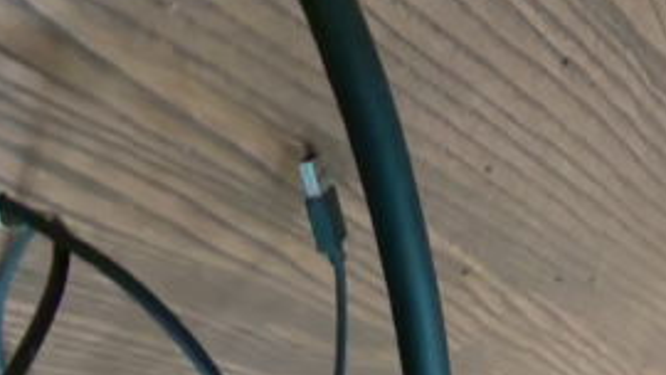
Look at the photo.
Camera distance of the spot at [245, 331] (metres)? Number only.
0.309
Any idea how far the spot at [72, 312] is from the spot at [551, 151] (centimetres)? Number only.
19.0
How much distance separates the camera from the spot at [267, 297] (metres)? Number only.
0.301
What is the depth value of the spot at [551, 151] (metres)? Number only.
0.326
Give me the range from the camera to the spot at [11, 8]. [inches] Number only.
7.3
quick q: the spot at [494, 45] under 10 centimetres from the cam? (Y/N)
N.
